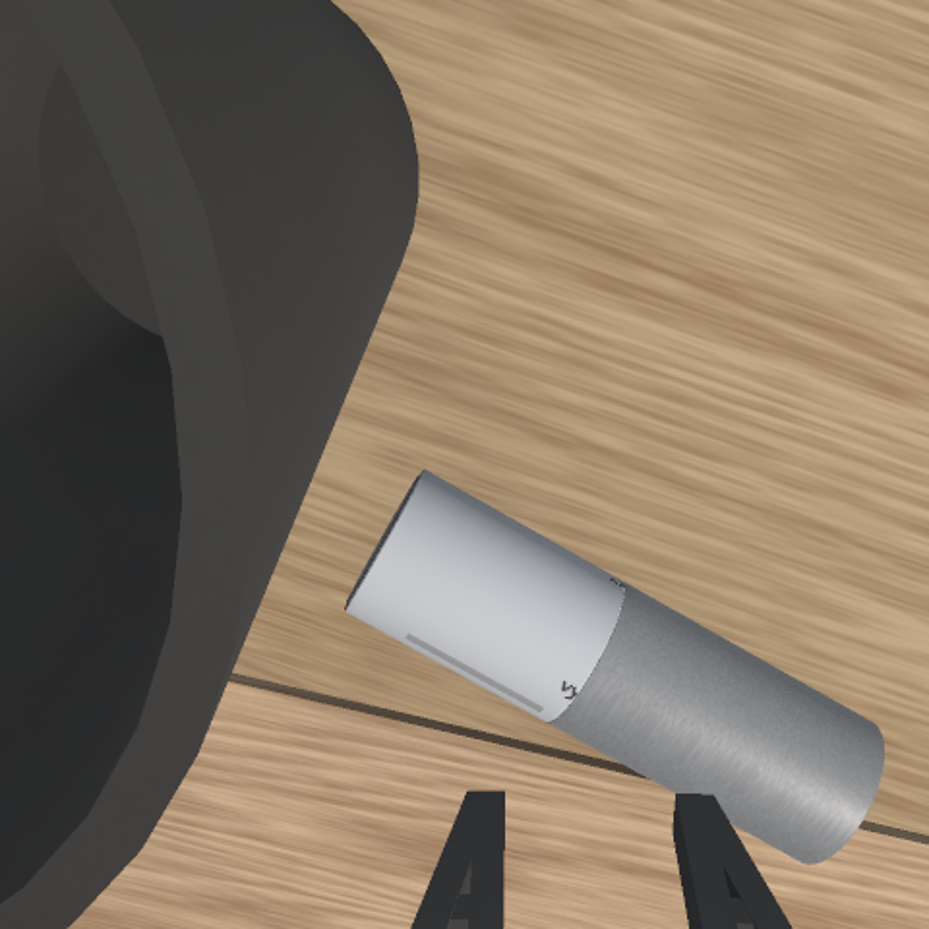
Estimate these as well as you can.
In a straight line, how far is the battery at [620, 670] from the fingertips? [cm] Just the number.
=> 1.9
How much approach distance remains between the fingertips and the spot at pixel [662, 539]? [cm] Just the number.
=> 3.6
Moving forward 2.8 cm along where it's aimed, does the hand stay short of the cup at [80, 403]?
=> No
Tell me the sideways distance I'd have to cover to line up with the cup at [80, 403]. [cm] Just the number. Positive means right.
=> -5.8
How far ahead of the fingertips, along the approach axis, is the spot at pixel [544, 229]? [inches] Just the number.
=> 1.6
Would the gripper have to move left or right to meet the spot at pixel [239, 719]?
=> left
